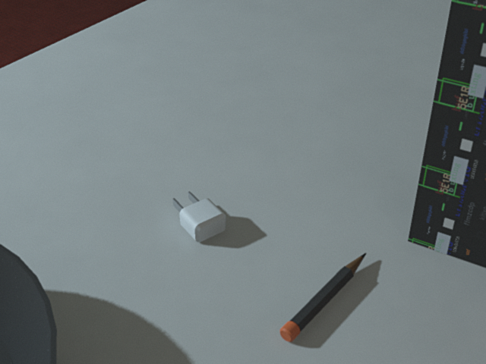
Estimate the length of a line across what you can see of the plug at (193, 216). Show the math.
Actual span ≈ 2.7 cm
Opposite edges: (180, 223), (216, 206)
Span in the image = √((216 − 180)² + (223 − 206)²) = 40 px
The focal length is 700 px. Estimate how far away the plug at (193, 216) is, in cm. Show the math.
Distance = focal length × actual span / span in the image = 700 × 2.7 / 40 = 47.3 cm
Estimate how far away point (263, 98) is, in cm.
60.9
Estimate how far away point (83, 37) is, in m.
0.707
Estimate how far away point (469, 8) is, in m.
0.356
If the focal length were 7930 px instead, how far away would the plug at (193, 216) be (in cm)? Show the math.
Distance = focal length × actual span / span in the image = 7930 × 2.7 / 40 = 535.3 cm
